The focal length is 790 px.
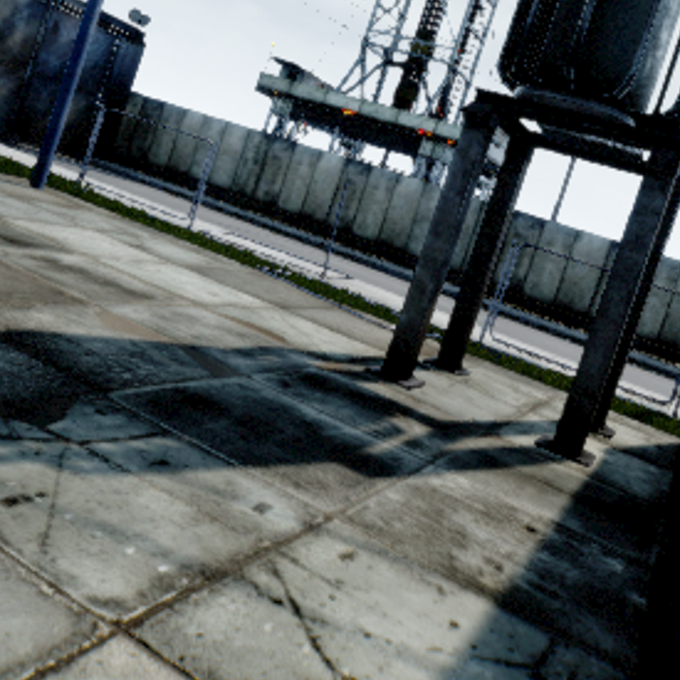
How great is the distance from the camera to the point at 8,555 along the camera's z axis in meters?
3.61

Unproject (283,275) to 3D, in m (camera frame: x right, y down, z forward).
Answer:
(-1.17, -1.41, 16.40)

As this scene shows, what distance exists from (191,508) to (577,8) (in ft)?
22.4

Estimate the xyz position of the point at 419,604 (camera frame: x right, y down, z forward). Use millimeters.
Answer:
(424, 1360, 4418)

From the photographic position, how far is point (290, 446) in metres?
6.17

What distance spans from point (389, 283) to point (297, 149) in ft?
35.4

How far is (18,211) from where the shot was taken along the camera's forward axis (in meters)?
12.9

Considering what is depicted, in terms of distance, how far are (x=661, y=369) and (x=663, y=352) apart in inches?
117

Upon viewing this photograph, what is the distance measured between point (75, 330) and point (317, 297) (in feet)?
24.7

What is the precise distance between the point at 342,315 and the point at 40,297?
6.25m

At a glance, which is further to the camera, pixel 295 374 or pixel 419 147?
pixel 419 147

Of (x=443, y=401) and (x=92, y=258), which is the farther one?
(x=92, y=258)

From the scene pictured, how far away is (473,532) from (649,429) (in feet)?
25.3

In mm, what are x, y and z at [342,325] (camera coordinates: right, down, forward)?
(50, -299, 12451)

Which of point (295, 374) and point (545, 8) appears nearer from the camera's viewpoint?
point (295, 374)

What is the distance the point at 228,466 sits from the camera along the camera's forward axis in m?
5.39

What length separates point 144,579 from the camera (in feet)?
12.4

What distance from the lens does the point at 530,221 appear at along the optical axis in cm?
2868

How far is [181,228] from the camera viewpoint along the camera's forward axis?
1820 centimetres

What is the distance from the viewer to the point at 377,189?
31189mm

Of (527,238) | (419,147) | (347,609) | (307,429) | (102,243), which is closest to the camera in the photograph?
(347,609)

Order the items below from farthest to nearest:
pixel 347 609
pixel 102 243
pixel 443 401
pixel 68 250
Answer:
1. pixel 102 243
2. pixel 68 250
3. pixel 443 401
4. pixel 347 609

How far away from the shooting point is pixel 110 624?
3390 millimetres
